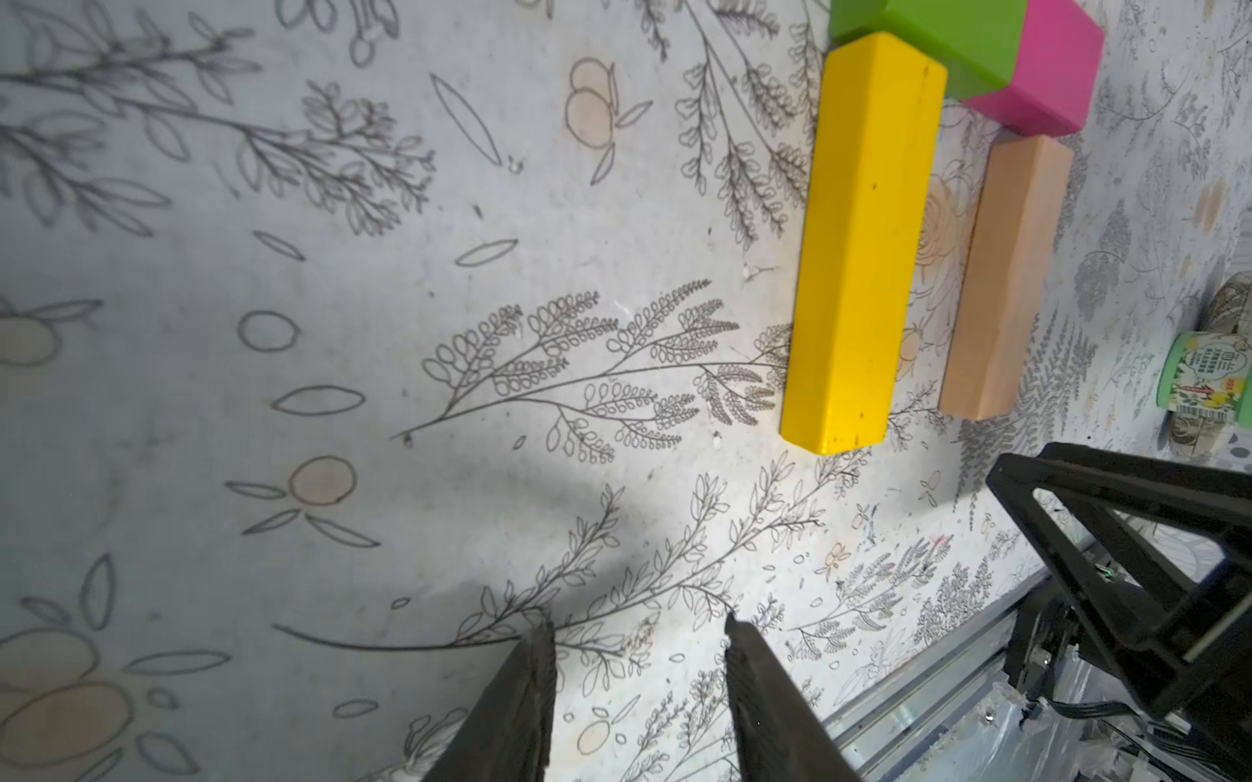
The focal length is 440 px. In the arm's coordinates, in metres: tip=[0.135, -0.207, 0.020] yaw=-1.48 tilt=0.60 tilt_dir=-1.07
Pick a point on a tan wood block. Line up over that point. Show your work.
Tan wood block: at (1003, 277)
Where the gripper would land: (600, 601)
Offset right in the picture ~ 0.151 m
Offset up in the picture ~ 0.071 m
Picture right, in the arm's axes = (cos(yaw), sin(yaw)) = (cos(-1.48), sin(-1.48)) = (0.091, -0.996)
Picture up, in the arm's axes = (-sin(yaw), cos(yaw)) = (0.996, 0.091)
Move = offset right * picture right + offset up * picture up = 0.151 * (0.091, -0.996) + 0.071 * (0.996, 0.091) = (0.084, -0.144) m
New position = tip + move = (0.135, -0.207) + (0.084, -0.144) = (0.219, -0.351) m
Length of the move = sqrt(0.084**2 + (-0.144)**2) = 0.167 m
Lined up before moving (within 0.02 m)? 0.167 >= 0.02, so no
